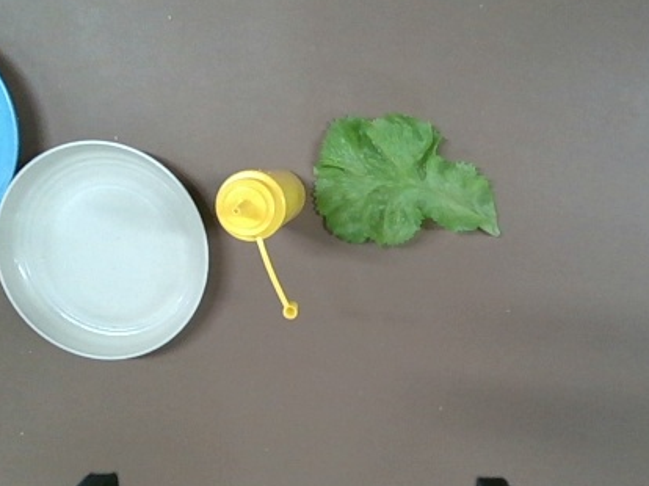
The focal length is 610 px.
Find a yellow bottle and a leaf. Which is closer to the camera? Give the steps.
Yellow bottle: at (256, 201), depth: about 39.1 cm
Leaf: at (381, 177), depth: about 52.0 cm
Depths: 39.1 < 52.0
Closer: yellow bottle
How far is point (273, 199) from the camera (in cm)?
39.6
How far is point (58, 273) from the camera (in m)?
0.561
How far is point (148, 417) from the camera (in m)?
0.593
